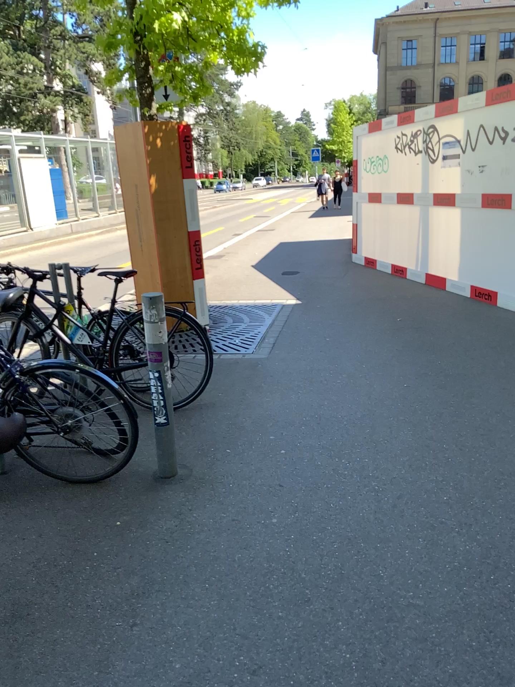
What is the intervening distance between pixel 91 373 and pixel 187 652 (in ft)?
4.53

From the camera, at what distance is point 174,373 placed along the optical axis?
4441 mm

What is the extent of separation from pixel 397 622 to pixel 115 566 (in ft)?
3.59

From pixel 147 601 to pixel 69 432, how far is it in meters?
1.18

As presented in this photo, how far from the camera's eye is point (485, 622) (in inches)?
73.4

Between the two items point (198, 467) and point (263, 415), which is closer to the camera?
point (198, 467)

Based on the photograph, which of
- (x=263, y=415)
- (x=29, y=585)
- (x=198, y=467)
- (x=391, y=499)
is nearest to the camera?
(x=29, y=585)

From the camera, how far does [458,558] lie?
2166 mm

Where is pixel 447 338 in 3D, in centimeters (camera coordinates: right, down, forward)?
(163, -3, 492)

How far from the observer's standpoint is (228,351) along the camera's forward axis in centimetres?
500

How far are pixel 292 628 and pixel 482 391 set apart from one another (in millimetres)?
2367

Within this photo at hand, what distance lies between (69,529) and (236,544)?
2.54 ft

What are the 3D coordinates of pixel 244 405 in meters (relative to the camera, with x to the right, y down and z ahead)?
(-0.10, 0.42, 3.80)

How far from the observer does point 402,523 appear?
2402 mm

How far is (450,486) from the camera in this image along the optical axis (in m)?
2.65

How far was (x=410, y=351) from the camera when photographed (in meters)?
4.62

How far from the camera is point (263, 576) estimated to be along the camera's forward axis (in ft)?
7.04

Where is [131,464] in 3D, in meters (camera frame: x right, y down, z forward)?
(-0.69, 0.66, 3.10)

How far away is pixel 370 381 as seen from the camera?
405 cm

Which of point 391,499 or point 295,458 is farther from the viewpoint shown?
point 295,458

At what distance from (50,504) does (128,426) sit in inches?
20.4

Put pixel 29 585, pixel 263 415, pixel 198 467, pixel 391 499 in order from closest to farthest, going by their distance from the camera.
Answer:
pixel 29 585 → pixel 391 499 → pixel 198 467 → pixel 263 415

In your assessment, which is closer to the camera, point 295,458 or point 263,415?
point 295,458
